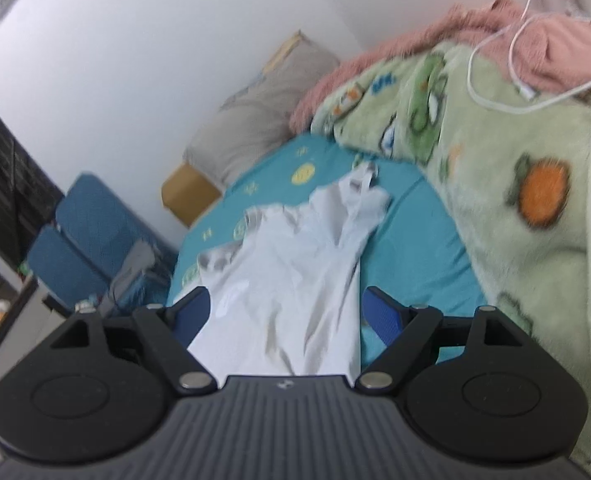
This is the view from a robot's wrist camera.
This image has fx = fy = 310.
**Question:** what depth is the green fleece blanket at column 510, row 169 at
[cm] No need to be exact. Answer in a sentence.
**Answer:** Seen from the camera, the green fleece blanket at column 510, row 169 lies at a depth of 19 cm.

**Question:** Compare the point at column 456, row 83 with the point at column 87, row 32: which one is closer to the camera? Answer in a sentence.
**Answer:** Depth-wise, of the point at column 456, row 83 and the point at column 87, row 32, the nearer is the point at column 456, row 83.

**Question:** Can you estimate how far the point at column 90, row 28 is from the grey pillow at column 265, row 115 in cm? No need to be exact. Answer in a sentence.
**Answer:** A string stretched from the grey pillow at column 265, row 115 to the point at column 90, row 28 would measure 94 cm.

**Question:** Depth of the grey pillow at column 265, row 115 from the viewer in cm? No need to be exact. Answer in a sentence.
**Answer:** Seen from the camera, the grey pillow at column 265, row 115 lies at a depth of 103 cm.

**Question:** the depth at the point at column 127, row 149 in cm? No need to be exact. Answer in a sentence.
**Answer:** From where the picture was taken, the point at column 127, row 149 is about 120 cm away.

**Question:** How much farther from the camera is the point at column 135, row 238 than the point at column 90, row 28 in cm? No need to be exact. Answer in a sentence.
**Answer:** The depth gap between the point at column 90, row 28 and the farther point at column 135, row 238 is 47 cm.

